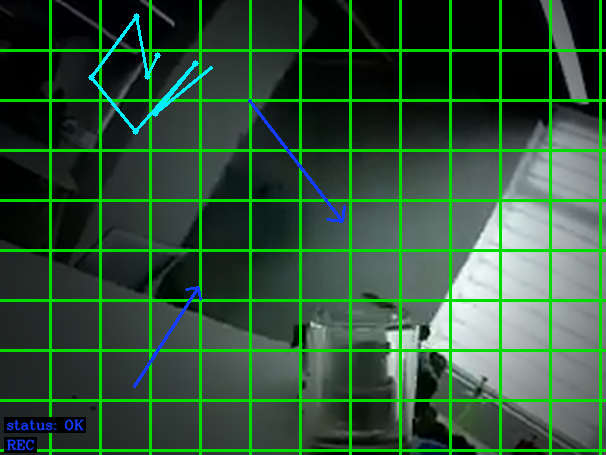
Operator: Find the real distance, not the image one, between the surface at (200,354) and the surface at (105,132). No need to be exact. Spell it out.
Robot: Two hundred fifty-one centimetres.
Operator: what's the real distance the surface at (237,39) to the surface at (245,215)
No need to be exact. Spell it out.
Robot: One hundred forty-eight centimetres.
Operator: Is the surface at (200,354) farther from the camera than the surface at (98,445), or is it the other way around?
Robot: The surface at (200,354).
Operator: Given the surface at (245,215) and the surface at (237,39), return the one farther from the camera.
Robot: The surface at (245,215).
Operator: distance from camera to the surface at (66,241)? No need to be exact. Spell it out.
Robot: Two hundred seventy-nine centimetres.
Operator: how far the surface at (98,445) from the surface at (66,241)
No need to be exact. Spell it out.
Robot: Two hundred sixty-seven centimetres.
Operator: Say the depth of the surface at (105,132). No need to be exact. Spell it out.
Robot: Three hundred two centimetres.
